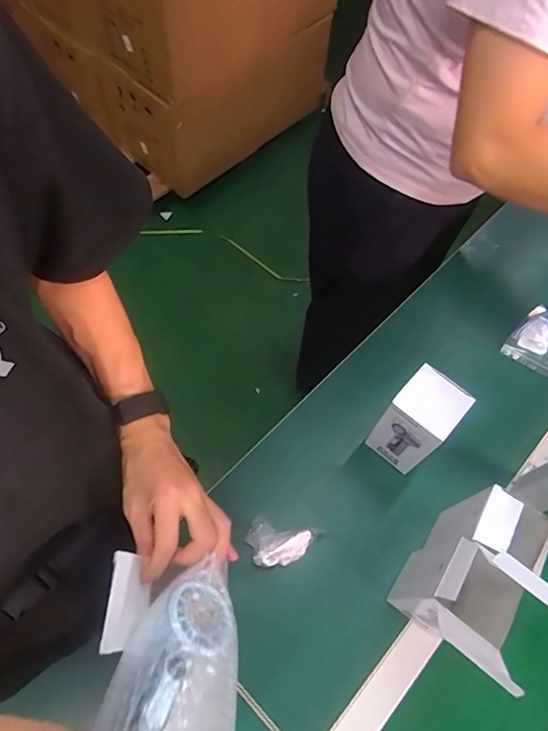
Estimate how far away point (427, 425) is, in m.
0.589
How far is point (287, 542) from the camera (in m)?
0.593
